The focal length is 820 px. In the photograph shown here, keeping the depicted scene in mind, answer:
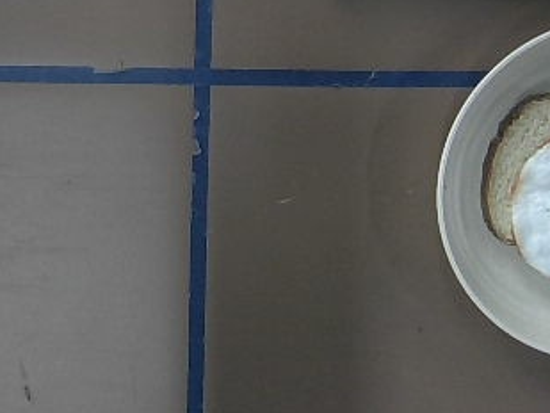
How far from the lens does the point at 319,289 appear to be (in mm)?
518

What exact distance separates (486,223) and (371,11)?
0.476 ft

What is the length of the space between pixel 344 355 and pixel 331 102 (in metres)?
0.157

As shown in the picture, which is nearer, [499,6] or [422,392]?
[499,6]

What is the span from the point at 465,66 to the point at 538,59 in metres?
0.040

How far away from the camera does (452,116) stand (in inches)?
20.09

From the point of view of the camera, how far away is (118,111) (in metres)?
0.484

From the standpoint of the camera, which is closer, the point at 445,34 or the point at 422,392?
the point at 445,34

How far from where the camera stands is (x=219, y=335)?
515mm

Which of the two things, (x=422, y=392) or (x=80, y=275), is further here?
(x=422, y=392)

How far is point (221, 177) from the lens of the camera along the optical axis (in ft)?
1.636

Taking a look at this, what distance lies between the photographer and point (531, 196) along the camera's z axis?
499mm

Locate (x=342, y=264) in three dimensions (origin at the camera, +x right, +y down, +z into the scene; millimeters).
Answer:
(41, 35, 517)

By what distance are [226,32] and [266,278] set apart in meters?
0.152

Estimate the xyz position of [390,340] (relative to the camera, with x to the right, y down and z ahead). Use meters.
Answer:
(0.070, 0.082, 0.529)

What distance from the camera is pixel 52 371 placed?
50.5cm

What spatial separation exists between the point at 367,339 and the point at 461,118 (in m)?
0.148

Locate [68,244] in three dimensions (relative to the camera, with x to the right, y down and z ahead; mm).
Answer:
(-125, 24, 494)

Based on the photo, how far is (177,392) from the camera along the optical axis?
517mm

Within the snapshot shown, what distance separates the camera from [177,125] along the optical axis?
1.608 ft

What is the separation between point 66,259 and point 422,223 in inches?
8.60
